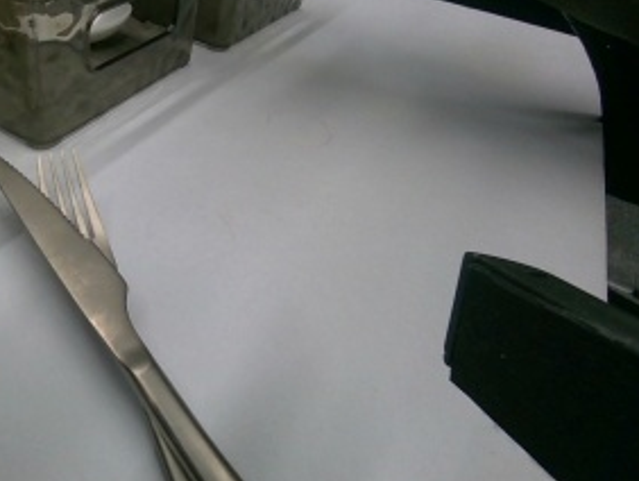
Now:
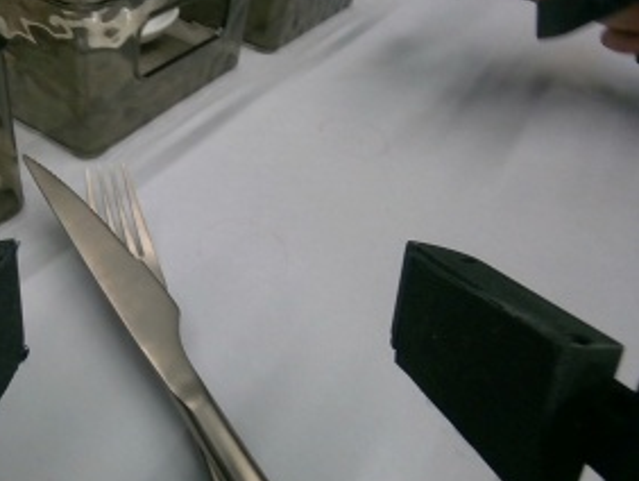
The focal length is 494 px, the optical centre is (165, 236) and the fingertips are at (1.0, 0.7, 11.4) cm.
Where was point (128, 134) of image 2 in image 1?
[81, 126]
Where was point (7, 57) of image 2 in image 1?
out of view
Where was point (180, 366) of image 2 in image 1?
[125, 336]
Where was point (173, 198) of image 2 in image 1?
[125, 185]
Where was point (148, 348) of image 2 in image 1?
[96, 320]
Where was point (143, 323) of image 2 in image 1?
[92, 297]
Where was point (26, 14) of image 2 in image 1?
out of view
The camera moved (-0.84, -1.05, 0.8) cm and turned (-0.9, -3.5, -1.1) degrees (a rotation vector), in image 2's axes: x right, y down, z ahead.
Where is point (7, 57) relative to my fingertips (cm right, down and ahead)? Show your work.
Match in image 1: out of view, so can't triangulate
Estimated depth ≈ 24.2 cm
Right of the camera = (x - centre x) · depth / focal length = (7 - 165) · 24.2 / 494 = -7.7 cm
Down from the camera = (y - centre y) · depth / focal length = (57 - 236) · 24.2 / 494 = -8.8 cm
Offset = (right, down, depth) - fingertips = (-7.7, -8.8, 24.2) - (1.0, 0.7, 11.4) = (-8.7, -9.5, 12.8) cm
Between the fingers? no
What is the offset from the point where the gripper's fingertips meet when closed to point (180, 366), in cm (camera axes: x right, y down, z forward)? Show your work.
Match in image 1: (125, 336)
Lens distortion: small
With the camera's turn undone = (125, 336) rotated by (0.9, 3.5, 1.1) degrees = (154, 327)
Parallax in y = 327 - 366 = -39 px
Pixels from centre = 327 - 236 = 91 px
Depth = (focal length · move down - pixels from centre · move ahead) / parallax = (494 · (-1.05) - 91 · 0.8) / (-39) = (-518.7 - 72.8) / (-39) = -591.5 / (-39) = 15.2 cm
Right of the camera = (x - centre x) · depth / focal length = (180 - 165) · 15.2 / 494 = 0.5 cm
Down from the camera = (y - centre y) · depth / focal length = (366 - 236) · 15.2 / 494 = 4.0 cm
Offset = (right, down, depth) - fingertips = (0.5, 4.0, 15.2) - (1.0, 0.7, 11.4) = (-0.5, 3.3, 3.8) cm
Between the fingers? no
